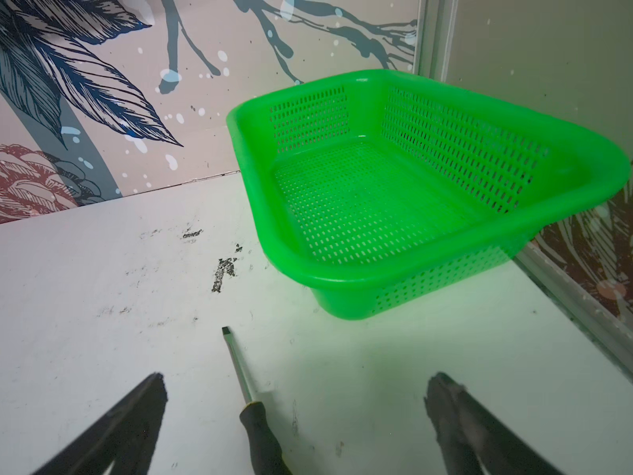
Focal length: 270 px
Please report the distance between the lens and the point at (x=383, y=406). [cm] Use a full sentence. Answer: Seen from the camera, the point at (x=383, y=406) lies at a depth of 18.7 cm.
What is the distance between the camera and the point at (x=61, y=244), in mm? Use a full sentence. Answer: In camera coordinates, the point at (x=61, y=244) has a depth of 361 mm.
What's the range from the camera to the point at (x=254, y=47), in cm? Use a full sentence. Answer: The point at (x=254, y=47) sits 39.7 cm from the camera.
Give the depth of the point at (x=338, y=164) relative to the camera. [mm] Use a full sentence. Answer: From where the picture was taken, the point at (x=338, y=164) is about 416 mm away.
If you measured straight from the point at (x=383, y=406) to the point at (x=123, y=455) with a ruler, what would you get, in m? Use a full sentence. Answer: From the point at (x=383, y=406) to the point at (x=123, y=455) it is 0.160 m.
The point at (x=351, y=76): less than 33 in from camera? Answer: Yes.
